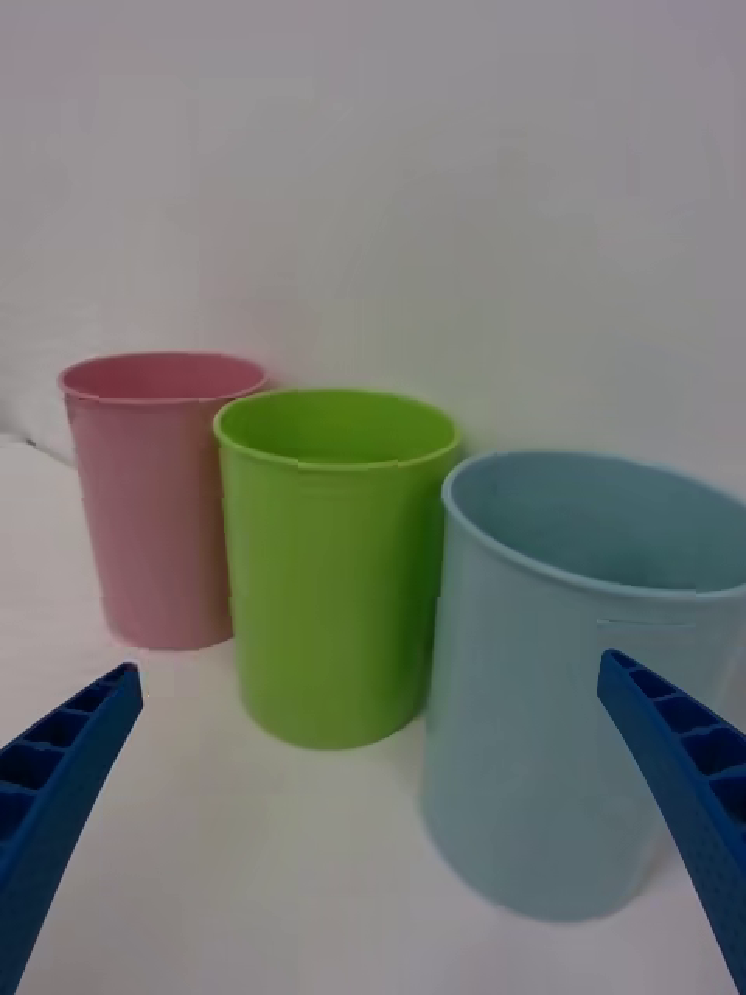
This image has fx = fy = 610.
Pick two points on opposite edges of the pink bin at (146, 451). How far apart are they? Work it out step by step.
True size ≈ 25.6 cm
Edge pixels: (163, 353), (163, 647)
Size in the image = 647 − 353 = 294 px
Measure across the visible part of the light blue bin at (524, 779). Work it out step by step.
True size ≈ 26.2 cm
Edge pixels: (569, 919), (602, 455)
Size in the image = √((602 − 569)² + (919 − 455)²) = 465 px
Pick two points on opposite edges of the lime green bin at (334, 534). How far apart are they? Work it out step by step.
True size ≈ 26.1 cm
Edge pixels: (337, 391), (337, 747)
Size in the image = 747 − 391 = 356 px
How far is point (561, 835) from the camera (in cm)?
30.6
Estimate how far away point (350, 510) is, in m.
0.345
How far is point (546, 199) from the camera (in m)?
0.365
